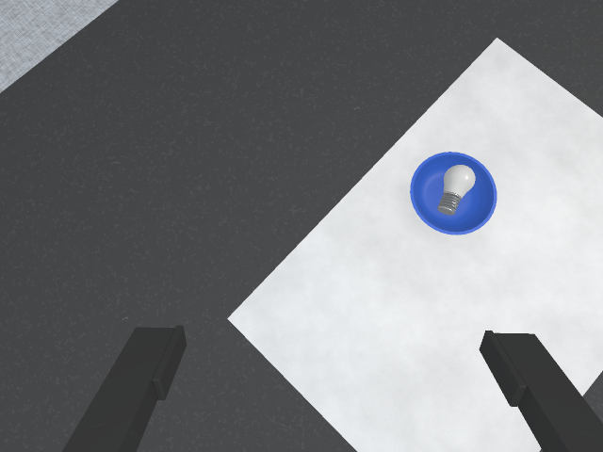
The direct distance between the bulb seen at 455,187 and the surface at 561,119 works out to 15.5 cm.
In camera coordinates, the bulb seen at 455,187 has a depth of 33.1 cm.
Looking through the camera, the bowl seen at 433,191 is about 35.7 cm away.
Seen from the camera, the surface at 504,117 lies at a depth of 37.3 cm.
Seen from the camera, the surface at 390,144 lies at a depth of 37.1 cm.
